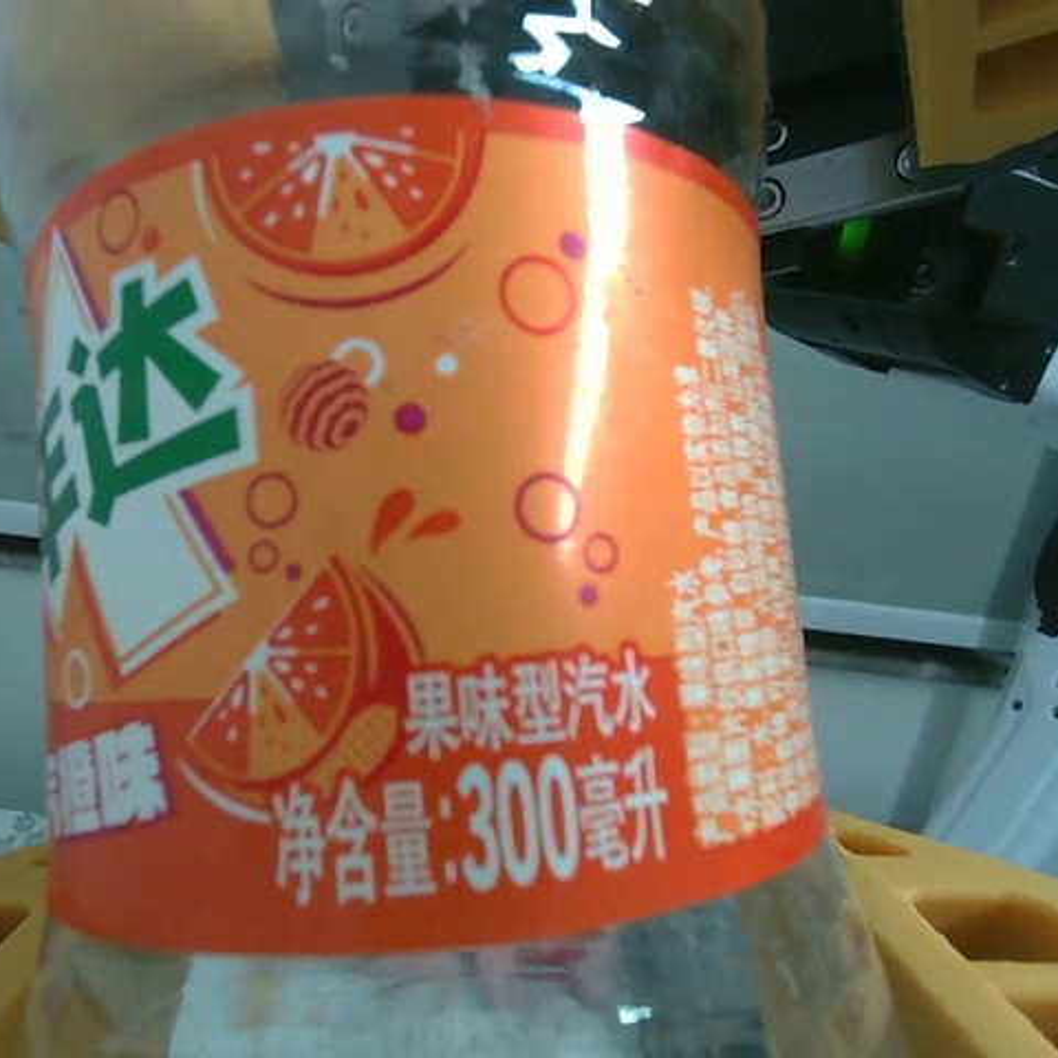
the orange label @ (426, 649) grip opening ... 5.8 cm
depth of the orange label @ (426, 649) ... 5.4 cm
